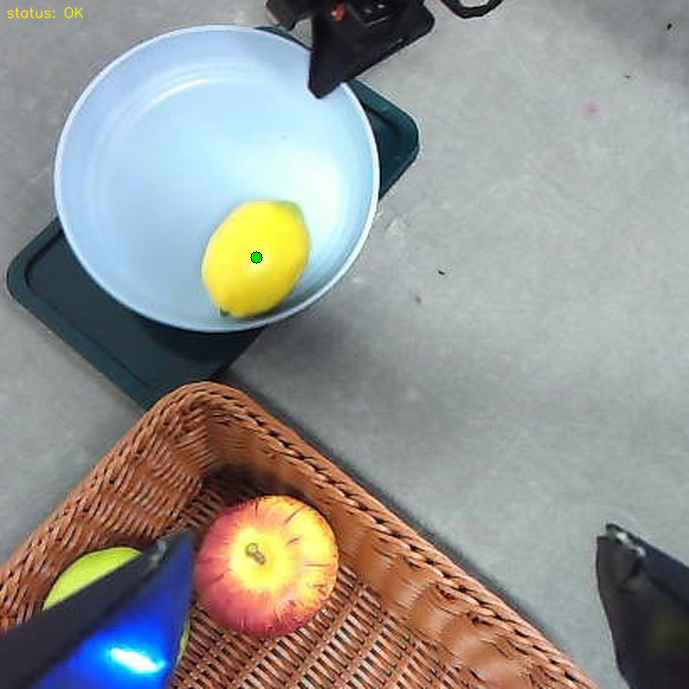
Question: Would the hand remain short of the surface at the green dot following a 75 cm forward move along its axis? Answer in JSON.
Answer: {"result": false}

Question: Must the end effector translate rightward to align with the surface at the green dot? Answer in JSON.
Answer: {"result": false}

